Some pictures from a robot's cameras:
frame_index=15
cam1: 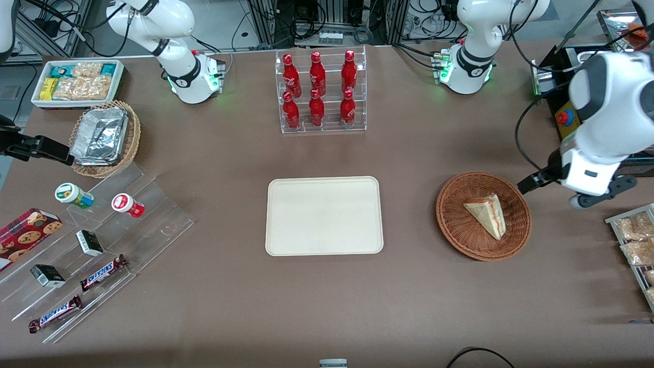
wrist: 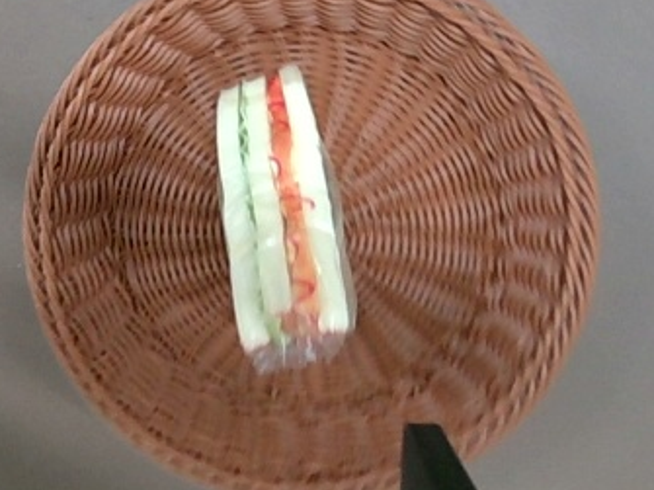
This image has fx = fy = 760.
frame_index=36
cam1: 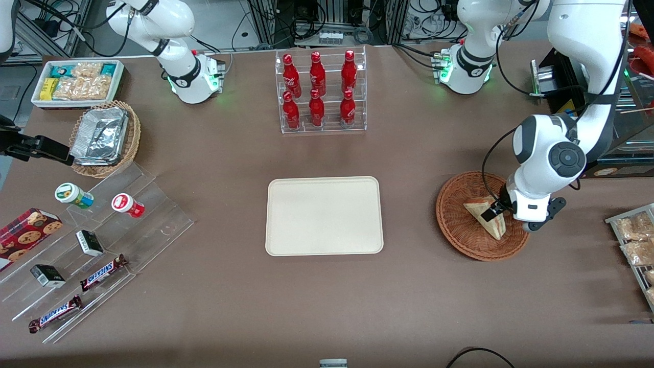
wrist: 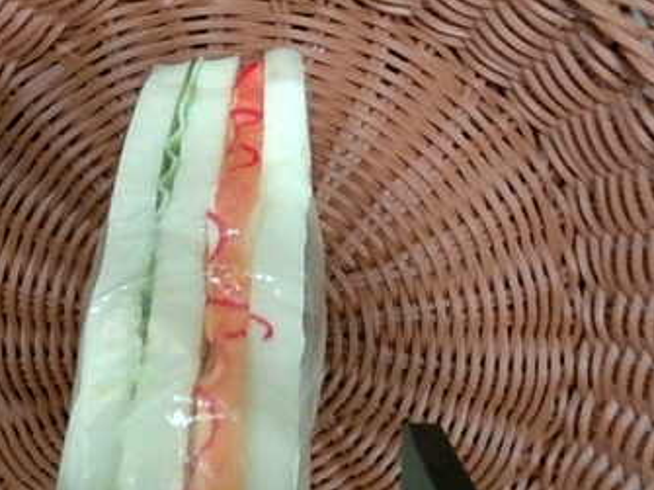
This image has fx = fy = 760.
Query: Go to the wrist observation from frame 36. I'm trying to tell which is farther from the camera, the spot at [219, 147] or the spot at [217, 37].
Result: the spot at [217, 37]
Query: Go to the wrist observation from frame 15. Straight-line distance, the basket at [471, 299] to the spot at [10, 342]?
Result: ~278 mm
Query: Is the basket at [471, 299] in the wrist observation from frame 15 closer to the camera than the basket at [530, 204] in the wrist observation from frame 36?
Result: no
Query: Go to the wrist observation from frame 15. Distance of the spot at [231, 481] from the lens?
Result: ~421 mm
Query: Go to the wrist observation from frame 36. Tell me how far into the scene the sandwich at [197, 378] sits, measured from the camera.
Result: ~159 mm
